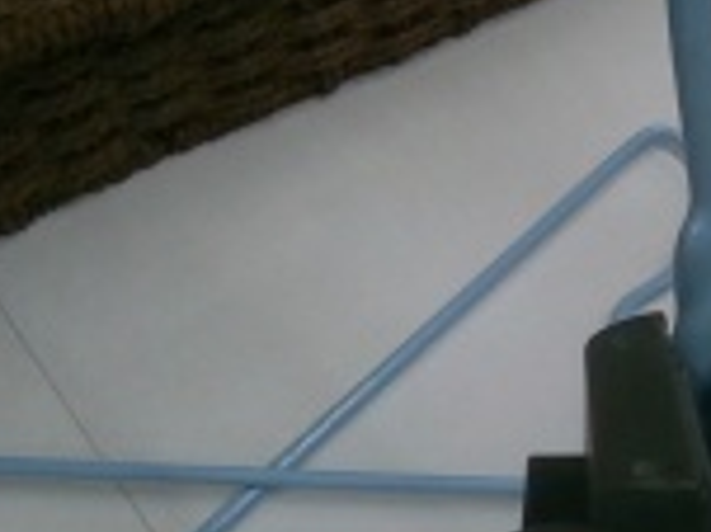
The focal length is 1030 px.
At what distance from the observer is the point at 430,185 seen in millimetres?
312

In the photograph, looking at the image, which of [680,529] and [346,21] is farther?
[346,21]

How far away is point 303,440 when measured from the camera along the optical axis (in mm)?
266

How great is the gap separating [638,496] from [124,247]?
25.0cm

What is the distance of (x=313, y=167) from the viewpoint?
31.8 cm

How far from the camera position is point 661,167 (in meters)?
0.31

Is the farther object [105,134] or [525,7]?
[525,7]

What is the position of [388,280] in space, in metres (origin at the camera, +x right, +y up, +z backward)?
(0.010, -0.004, -0.293)

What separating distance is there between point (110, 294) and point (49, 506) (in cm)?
6.1

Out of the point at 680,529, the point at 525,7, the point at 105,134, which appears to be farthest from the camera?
the point at 525,7

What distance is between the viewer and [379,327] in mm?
285

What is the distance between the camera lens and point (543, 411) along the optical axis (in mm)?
266

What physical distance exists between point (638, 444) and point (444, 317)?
206 mm

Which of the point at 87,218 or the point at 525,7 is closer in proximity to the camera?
the point at 87,218

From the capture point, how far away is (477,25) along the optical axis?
1.138 ft

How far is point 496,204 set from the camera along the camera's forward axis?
0.30 meters

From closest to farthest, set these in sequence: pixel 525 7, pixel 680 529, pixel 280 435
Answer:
pixel 680 529, pixel 280 435, pixel 525 7

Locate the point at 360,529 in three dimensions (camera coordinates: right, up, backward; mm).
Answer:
(2, -65, -253)

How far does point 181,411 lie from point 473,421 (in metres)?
0.07

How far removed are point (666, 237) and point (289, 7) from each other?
126 mm

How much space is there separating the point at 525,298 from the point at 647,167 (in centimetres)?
6.3

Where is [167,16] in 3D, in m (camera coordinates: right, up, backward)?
(-0.046, 0.064, -0.291)

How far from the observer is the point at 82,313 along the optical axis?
0.29 m
